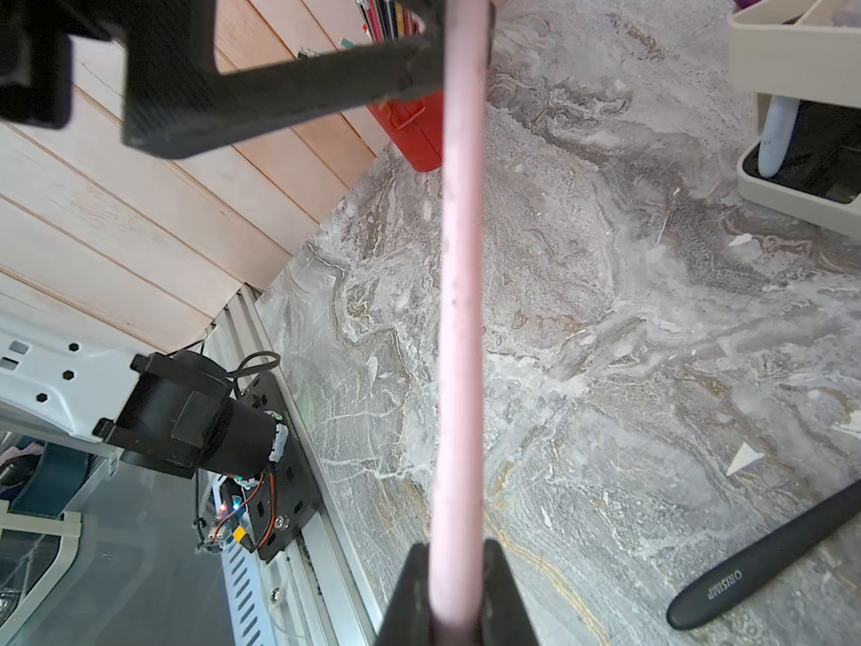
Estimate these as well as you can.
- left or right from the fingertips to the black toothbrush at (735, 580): right
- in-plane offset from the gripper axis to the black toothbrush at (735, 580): right: 128 mm, down: 100 mm
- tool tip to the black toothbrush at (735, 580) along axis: 66 mm
